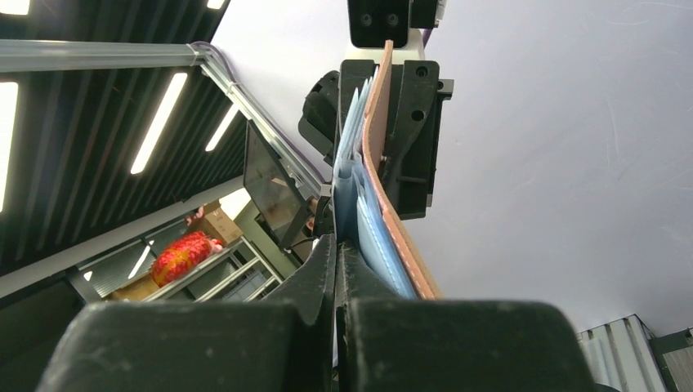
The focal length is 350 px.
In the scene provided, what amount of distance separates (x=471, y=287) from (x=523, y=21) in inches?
18.60

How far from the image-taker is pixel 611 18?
46.1 cm

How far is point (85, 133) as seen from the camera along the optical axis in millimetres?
2441

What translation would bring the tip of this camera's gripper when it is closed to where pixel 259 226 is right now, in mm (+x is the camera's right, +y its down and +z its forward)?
(-1028, 308, 4261)

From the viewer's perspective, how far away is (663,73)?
0.459m

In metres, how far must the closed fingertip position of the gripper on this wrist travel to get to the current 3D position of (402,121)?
0.089

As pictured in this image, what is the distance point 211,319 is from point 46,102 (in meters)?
2.716

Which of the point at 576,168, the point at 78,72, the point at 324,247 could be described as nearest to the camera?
the point at 324,247

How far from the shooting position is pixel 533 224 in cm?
60.4

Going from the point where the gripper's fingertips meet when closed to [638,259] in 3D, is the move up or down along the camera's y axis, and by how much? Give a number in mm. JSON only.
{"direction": "down", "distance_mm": 75}

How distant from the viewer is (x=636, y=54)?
464 mm

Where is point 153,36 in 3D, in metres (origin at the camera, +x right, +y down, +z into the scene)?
(-1.138, -0.989, 2.108)

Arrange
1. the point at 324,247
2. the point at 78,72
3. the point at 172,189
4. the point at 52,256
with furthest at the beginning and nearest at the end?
the point at 172,189
the point at 52,256
the point at 78,72
the point at 324,247

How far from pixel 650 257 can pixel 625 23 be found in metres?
0.349

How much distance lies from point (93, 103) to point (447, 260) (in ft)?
8.359

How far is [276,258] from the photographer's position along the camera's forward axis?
14.166ft

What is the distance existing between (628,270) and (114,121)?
298.9 cm

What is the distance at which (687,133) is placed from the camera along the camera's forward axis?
0.471m

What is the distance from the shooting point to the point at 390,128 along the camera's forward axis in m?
0.206

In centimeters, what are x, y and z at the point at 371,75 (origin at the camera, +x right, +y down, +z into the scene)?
(1.8, -7.7, 21.8)

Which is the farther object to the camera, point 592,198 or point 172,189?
point 172,189

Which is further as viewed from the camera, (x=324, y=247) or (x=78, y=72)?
(x=78, y=72)

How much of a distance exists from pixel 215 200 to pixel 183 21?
2.595 meters

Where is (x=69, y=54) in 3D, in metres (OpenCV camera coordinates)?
(-0.410, -0.220, 0.526)

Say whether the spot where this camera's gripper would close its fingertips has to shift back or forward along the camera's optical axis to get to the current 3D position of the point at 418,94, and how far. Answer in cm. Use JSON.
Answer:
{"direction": "forward", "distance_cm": 6.1}

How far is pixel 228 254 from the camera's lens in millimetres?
4224

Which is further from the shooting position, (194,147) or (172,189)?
(172,189)
